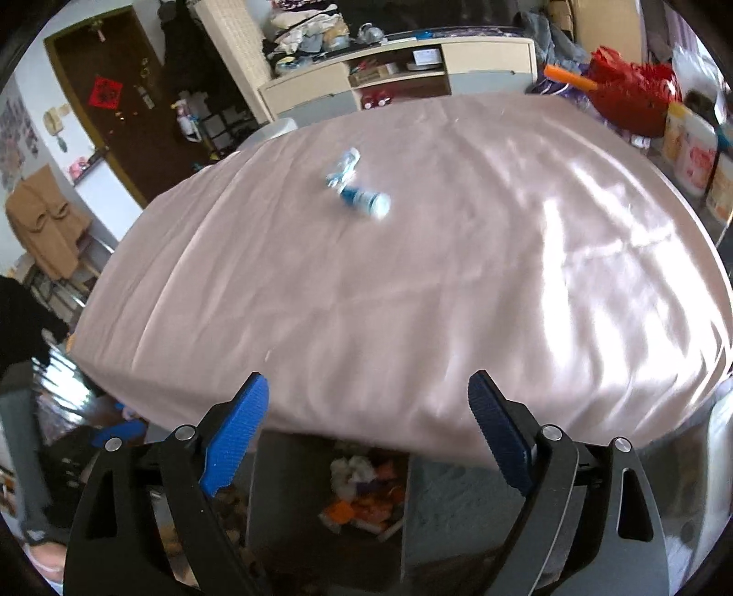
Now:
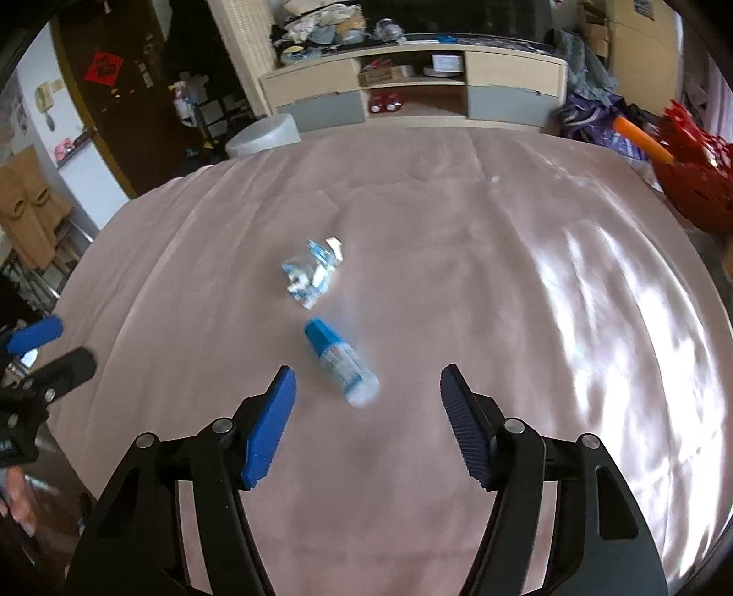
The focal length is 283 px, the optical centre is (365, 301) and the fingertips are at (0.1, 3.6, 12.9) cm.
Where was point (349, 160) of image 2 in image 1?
[353, 128]
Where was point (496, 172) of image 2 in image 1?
[458, 116]
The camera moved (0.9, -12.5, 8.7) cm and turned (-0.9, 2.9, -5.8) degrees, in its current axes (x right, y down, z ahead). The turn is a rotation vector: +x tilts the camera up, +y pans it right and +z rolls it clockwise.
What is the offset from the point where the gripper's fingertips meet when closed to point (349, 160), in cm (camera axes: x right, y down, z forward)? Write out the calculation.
Match in image 1: (353, 128)
Lens distortion: too large to triangulate
Depth: about 30.5 cm
Right of the camera: about -2.0 cm
Down from the camera: about -16.7 cm
Offset = (right, down, depth) - fingertips = (-2.0, -16.7, 30.5) - (0.1, 3.6, 12.9) = (-2.1, -20.3, 17.6) cm
Between the fingers? no
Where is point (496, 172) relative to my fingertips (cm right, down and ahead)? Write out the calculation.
Match in image 1: (458, 116)
Lens distortion: too large to triangulate
Depth: about 24.4 cm
Right of the camera: about 13.3 cm
Down from the camera: about -13.1 cm
Offset = (right, down, depth) - fingertips = (13.3, -13.1, 24.4) - (0.1, 3.6, 12.9) = (13.2, -16.7, 11.5) cm
Between the fingers? no
